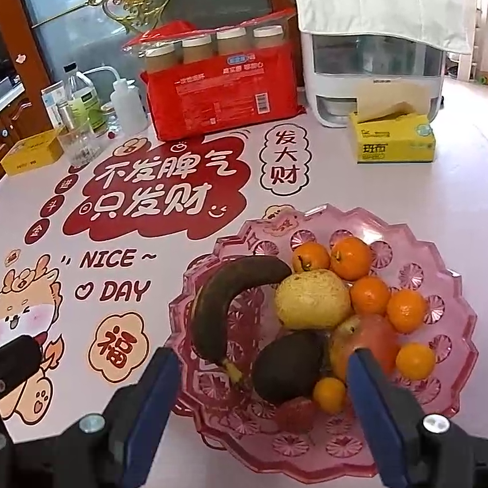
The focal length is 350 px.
Interpolating halfway from the apple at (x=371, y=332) toward the avocado, is the new point to the right or left of where you started? left
If sunlight bounced off a mirror at the apple and landed on the dark banana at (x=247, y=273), which way in the frame would the reflected light travel, left or right? left
